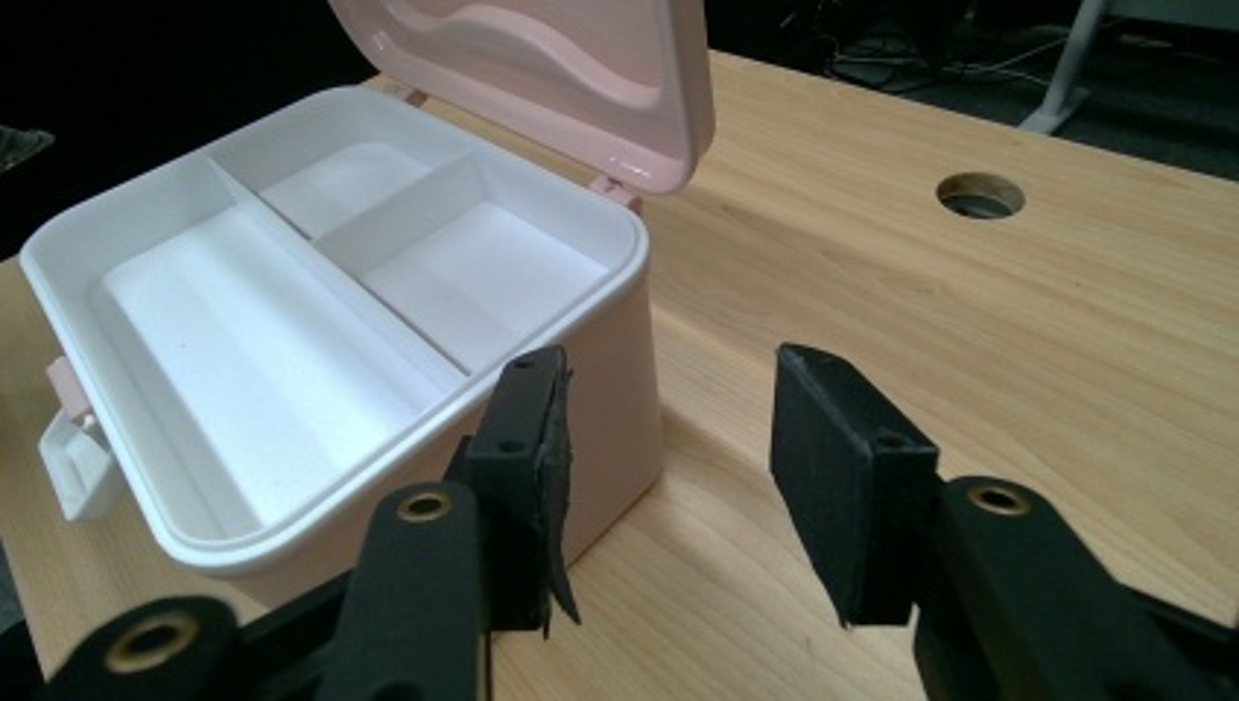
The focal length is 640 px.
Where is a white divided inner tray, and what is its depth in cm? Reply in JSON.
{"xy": [293, 293], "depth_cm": 24.6}
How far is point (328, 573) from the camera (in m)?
0.16
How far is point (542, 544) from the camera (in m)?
0.07
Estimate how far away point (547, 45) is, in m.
0.23
